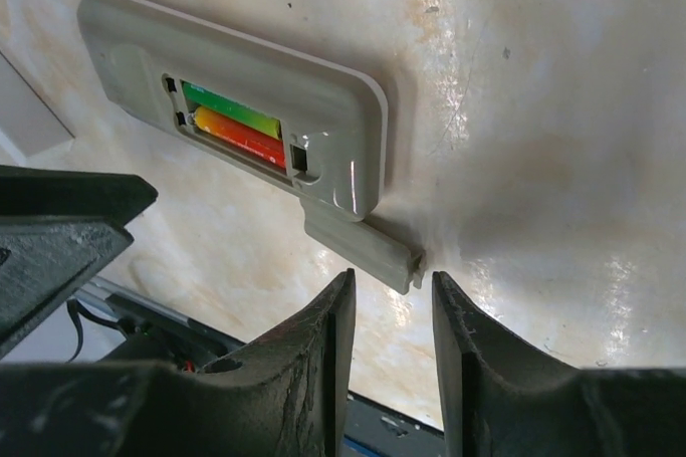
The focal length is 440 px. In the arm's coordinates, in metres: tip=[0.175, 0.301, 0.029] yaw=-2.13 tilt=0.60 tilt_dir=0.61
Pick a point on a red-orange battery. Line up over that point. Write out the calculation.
Red-orange battery: at (219, 126)
Spot straight below the gripper: (408, 262)
Gap right in the picture ≈ -0.068 m
Gap up in the picture ≈ 0.041 m
Picture right, in the arm's axes = (cos(yaw), sin(yaw)) = (cos(-2.13), sin(-2.13)) = (-0.531, -0.848)
Picture up, in the arm's axes = (-sin(yaw), cos(yaw)) = (0.848, -0.531)
Move = gap right × picture right + gap up × picture up = -0.068 × (-0.531, -0.848) + 0.041 × (0.848, -0.531) = (0.071, 0.036) m
New position = tip + move = (0.175, 0.301) + (0.071, 0.036) = (0.246, 0.337) m
Length of the move = √(0.071² + 0.036²) = 0.080 m
Lined up before moving (within 0.02 m)? 0.080 ≥ 0.02, so no
